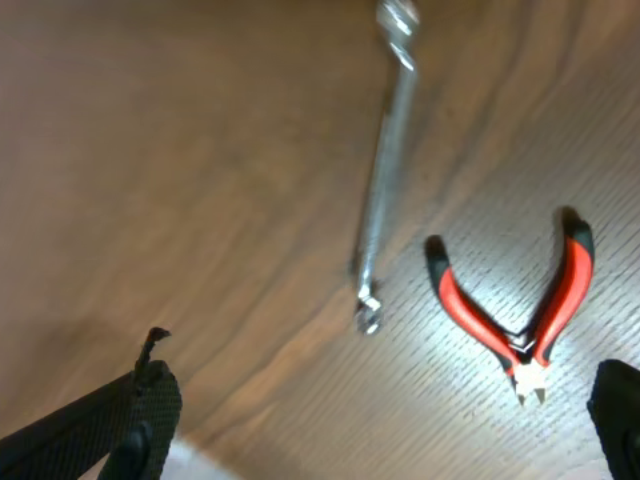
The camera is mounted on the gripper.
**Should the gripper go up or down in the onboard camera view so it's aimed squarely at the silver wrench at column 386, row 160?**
up

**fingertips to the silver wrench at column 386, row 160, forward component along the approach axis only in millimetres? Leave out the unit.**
140

